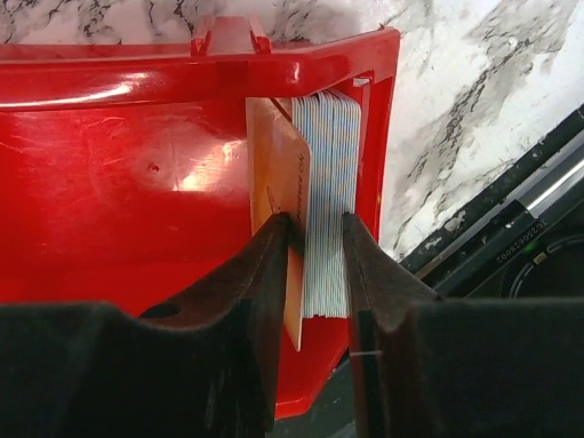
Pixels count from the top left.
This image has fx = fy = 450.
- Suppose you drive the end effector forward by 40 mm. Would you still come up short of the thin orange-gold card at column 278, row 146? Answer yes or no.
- no
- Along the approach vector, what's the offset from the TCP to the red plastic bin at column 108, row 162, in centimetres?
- 3.5 cm
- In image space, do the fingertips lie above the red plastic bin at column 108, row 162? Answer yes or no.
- no
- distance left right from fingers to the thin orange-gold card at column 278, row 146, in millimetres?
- left: 13 mm
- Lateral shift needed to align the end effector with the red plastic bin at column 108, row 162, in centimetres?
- left: 8.5 cm
